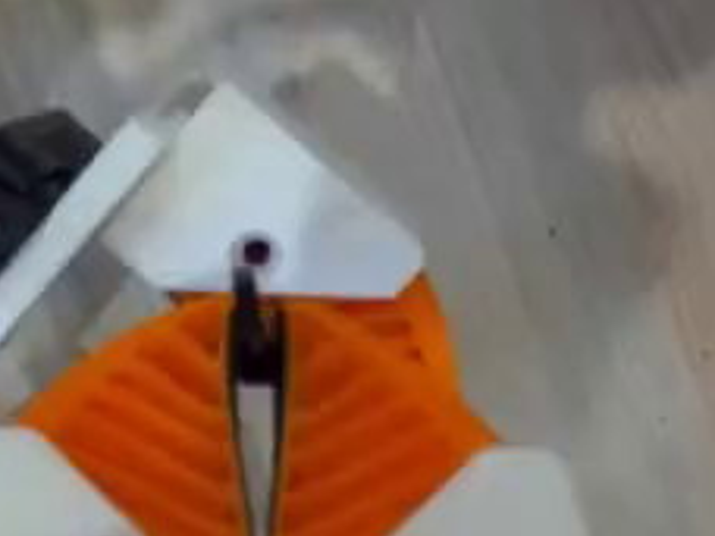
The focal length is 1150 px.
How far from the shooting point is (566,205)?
1.304 feet

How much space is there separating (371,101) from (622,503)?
168 millimetres

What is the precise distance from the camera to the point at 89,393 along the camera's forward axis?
16.4cm

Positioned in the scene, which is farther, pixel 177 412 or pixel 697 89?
pixel 697 89

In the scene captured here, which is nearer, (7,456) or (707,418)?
(7,456)

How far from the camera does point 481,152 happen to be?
1.295ft

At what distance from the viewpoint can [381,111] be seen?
0.393 metres

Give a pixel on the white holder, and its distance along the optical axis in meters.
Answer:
(252, 211), 0.216 meters

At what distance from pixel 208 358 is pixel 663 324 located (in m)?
0.265

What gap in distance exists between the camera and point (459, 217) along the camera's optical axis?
40.0 centimetres

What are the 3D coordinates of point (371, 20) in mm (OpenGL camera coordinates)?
(4, 83, -387)

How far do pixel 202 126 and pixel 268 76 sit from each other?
0.606 ft

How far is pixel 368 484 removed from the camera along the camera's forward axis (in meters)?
0.153

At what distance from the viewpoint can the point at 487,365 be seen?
41.1 centimetres

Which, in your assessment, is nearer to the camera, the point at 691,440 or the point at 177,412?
the point at 177,412

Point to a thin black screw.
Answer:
[246,368]

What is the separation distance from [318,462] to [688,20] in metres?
0.272

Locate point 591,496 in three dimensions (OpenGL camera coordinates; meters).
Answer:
(0.082, -0.082, -0.420)

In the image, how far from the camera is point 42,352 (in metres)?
0.419
